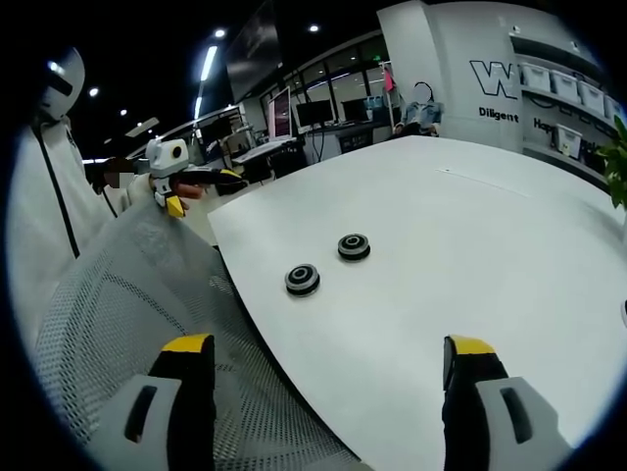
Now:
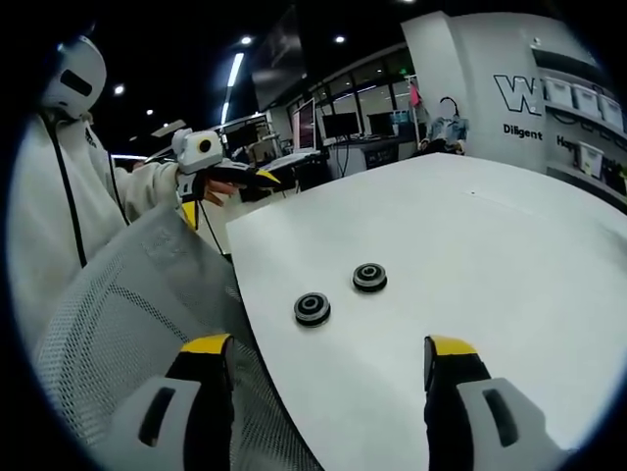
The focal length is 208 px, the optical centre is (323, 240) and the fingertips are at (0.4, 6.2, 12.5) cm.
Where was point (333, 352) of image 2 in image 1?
[326, 320]
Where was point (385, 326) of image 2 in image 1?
[373, 290]
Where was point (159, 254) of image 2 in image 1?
[148, 243]
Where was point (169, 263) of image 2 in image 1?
[158, 252]
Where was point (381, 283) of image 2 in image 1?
[365, 250]
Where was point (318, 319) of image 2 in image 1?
[309, 287]
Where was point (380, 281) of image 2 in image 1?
[364, 249]
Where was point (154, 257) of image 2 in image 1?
[144, 246]
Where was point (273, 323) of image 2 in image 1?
[266, 297]
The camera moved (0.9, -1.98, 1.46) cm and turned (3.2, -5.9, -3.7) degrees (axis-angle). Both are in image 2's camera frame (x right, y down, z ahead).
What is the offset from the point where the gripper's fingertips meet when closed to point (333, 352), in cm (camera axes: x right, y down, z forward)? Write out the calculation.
Same point in image 1: (326, 320)
Lens distortion: too large to triangulate
Estimated depth: about 18.9 cm
Right of the camera: about 1.1 cm
Down from the camera: about 11.4 cm
Offset = (right, down, depth) - fingertips = (1.1, 11.4, 18.9) - (0.4, 6.2, 12.5) = (0.7, 5.2, 6.4) cm
Between the fingers? no
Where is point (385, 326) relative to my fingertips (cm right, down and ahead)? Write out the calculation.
Same point in image 1: (373, 290)
Lens distortion: too large to triangulate
Estimated depth: about 20.2 cm
Right of the camera: about 6.7 cm
Down from the camera: about 9.2 cm
Offset = (right, down, depth) - fingertips = (6.7, 9.2, 20.2) - (0.4, 6.2, 12.5) = (6.3, 3.0, 7.7) cm
Between the fingers? no
